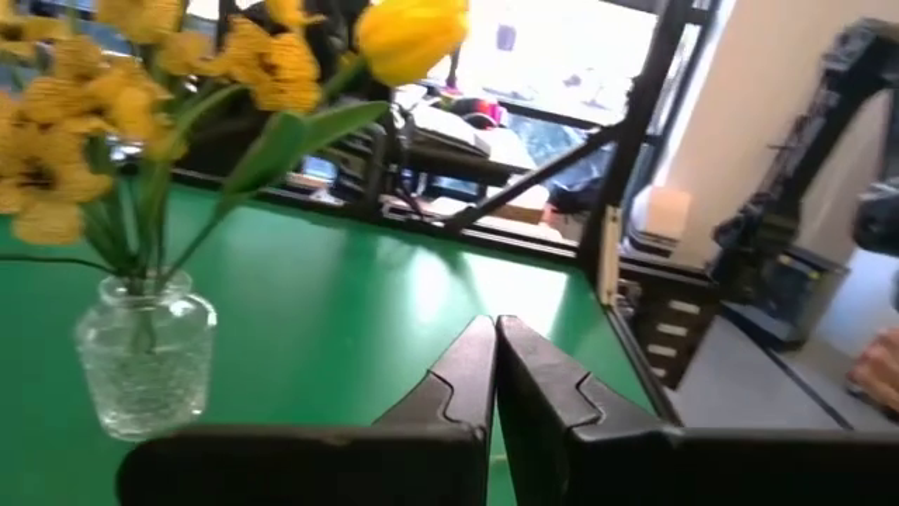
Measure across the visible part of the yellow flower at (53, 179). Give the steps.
Physical size ≈ 4.7 cm
Endpoints: (30, 241), (71, 135)
Size in pixels = √((71 − 30)² + (241 − 135)²) = 114 px
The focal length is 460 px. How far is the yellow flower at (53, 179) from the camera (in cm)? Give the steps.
Depth = focal length × physical size / size in pixels = 460 × 4.7 / 114 = 19.0 cm
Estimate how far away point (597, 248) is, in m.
0.72
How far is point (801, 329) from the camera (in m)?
2.85
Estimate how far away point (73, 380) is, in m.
0.33
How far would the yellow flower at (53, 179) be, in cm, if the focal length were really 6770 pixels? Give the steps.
Depth = focal length × physical size / size in pixels = 6770 × 4.7 / 114 = 279.1 cm
